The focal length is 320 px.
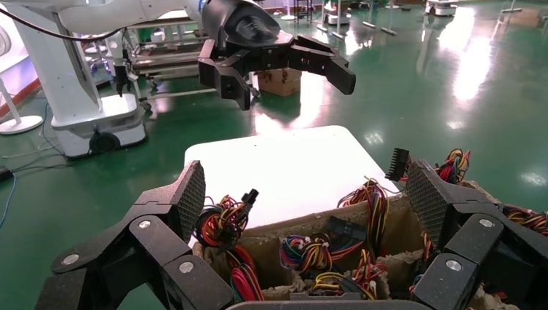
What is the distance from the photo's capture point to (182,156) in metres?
2.271

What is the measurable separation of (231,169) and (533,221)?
722 mm

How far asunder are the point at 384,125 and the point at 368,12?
5369 millimetres

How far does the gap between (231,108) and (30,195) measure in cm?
164.8

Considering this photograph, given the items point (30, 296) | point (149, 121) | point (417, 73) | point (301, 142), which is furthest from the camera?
point (417, 73)

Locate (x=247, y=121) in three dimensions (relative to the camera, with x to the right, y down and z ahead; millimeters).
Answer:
(-229, -291, 2737)

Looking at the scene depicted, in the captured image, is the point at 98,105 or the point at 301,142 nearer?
the point at 301,142

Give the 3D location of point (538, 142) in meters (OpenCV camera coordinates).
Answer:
(1.951, -0.088, 2.260)

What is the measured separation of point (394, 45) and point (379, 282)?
499.5 centimetres

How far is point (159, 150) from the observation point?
7.765 feet

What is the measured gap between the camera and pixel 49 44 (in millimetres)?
1911

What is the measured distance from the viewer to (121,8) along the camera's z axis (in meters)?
0.509

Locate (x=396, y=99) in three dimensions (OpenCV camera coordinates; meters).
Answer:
(1.183, -0.539, 3.024)

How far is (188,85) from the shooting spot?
3.549 metres

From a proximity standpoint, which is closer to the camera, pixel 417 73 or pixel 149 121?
pixel 149 121

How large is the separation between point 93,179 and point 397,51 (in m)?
4.058

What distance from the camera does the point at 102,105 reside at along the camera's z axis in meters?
2.347

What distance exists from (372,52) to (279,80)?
2.000 m

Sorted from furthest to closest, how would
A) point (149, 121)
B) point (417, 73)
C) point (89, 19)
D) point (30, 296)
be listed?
point (417, 73) > point (149, 121) > point (30, 296) > point (89, 19)

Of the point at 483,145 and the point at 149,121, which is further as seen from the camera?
the point at 149,121

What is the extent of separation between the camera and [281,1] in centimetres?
678.6

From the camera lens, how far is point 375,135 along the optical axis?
2.457 m

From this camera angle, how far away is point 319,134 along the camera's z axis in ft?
3.570
